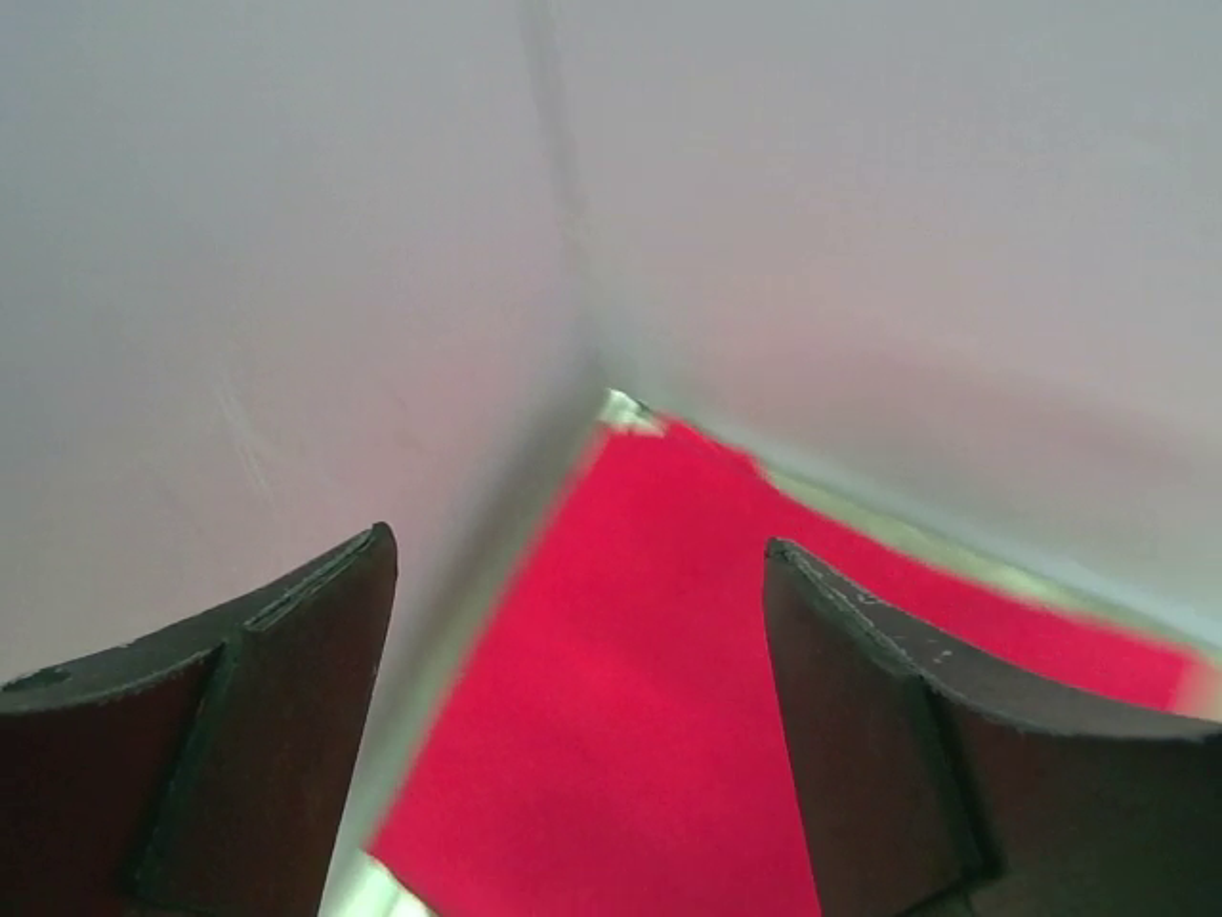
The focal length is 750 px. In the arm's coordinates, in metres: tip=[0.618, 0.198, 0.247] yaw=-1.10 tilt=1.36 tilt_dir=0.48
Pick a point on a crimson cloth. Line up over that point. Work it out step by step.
Crimson cloth: at (600, 772)
Spot straight below the gripper: (630, 713)
Gap right in the picture: about -0.013 m
Gap up in the picture: about -0.024 m
Picture right, in the arm's axes = (cos(yaw), sin(yaw)) = (cos(-1.10), sin(-1.10)) = (0.454, -0.891)
Picture up, in the arm's axes = (-sin(yaw), cos(yaw)) = (0.891, 0.454)
Move = gap right * picture right + gap up * picture up = -0.013 * (0.454, -0.891) + (-0.024) * (0.891, 0.454) = (-0.027, 0.001) m
New position = tip + move = (0.618, 0.198) + (-0.027, 0.001) = (0.591, 0.199) m
Distance to move = sqrt((-0.027)^2 + 0.001^2) = 0.027 m
Lined up before the move (within 0.02 m)? 0.027 >= 0.02, so no
